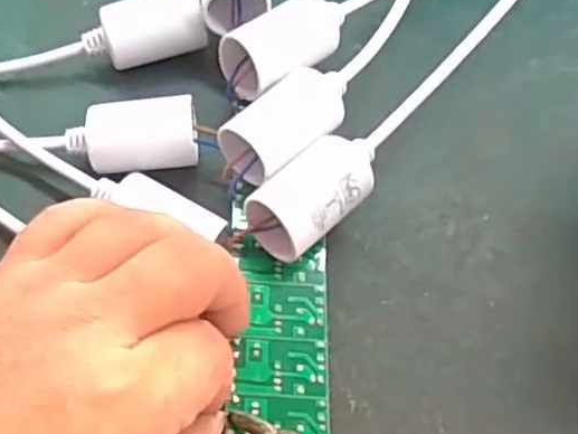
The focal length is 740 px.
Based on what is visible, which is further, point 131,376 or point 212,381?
point 212,381

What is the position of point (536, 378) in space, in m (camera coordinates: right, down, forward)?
(0.089, 0.059, 0.293)

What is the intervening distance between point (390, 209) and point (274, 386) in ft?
0.302

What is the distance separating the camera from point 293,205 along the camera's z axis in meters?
0.264

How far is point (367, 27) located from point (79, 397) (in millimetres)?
200

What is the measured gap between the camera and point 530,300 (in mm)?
306

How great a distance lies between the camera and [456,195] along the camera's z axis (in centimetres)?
32.0

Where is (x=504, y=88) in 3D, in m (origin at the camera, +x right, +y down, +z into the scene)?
(0.093, -0.057, 0.344)

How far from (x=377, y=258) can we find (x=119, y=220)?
118 mm

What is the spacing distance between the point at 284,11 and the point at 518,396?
0.558 ft

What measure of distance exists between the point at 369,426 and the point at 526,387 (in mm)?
60

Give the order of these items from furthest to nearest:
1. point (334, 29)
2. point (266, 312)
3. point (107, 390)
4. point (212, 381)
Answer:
point (334, 29)
point (266, 312)
point (212, 381)
point (107, 390)

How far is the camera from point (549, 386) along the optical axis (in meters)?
0.293

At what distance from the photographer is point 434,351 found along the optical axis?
11.52 inches

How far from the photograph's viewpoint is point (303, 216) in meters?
0.263

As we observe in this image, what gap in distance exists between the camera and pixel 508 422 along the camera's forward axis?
0.286 m

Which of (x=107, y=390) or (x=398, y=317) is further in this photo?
(x=398, y=317)

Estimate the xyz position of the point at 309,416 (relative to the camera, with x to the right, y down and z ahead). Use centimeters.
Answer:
(0.6, 6.9, 26.3)

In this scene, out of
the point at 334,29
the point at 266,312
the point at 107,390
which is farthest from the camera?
the point at 334,29

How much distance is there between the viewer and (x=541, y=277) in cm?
31.1

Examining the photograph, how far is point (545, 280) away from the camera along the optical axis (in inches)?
12.24

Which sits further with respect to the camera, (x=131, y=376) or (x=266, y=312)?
(x=266, y=312)

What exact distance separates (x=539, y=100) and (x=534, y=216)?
0.183ft
